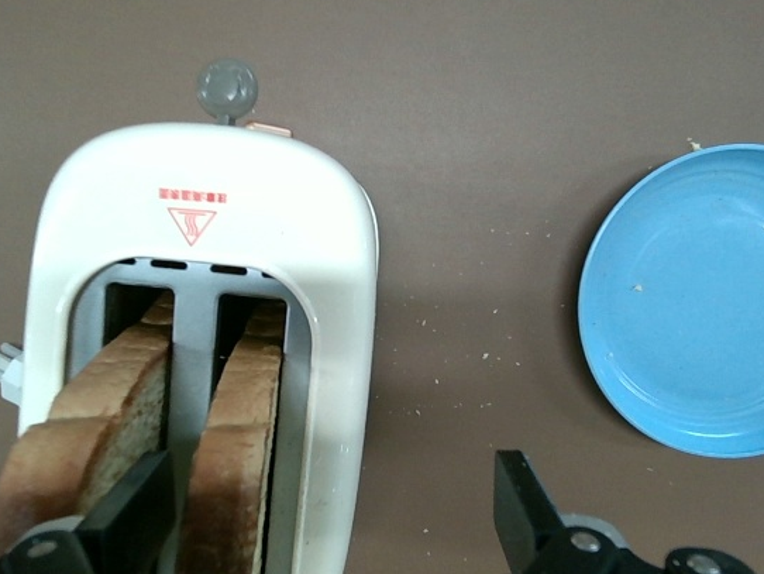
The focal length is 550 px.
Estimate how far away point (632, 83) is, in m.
0.35
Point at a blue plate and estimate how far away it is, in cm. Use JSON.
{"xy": [698, 288], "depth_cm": 35.5}
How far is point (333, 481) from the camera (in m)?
0.20
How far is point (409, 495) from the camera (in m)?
0.37
